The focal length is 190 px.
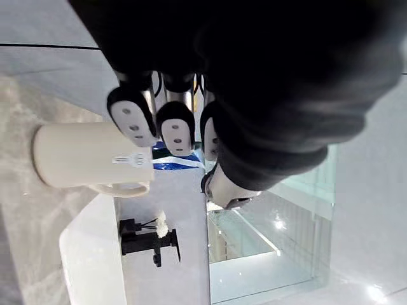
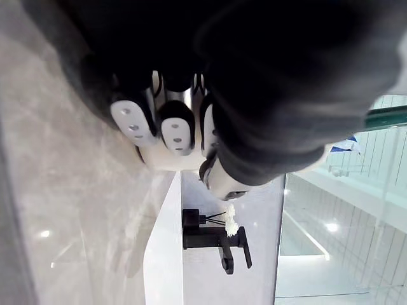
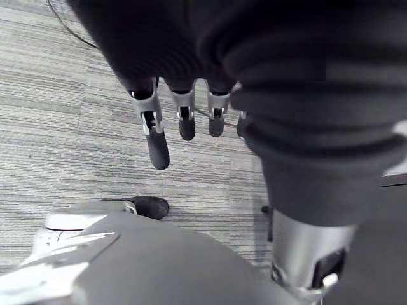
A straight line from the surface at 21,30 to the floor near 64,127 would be 0.31 metres long.
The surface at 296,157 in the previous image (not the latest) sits 0.07 metres from the camera.
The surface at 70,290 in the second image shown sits 0.06 metres from the camera.
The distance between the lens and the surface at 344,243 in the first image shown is 0.98 metres.
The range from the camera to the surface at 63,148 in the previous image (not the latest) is 0.06 metres.
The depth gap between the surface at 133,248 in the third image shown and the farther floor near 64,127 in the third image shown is 0.40 metres.
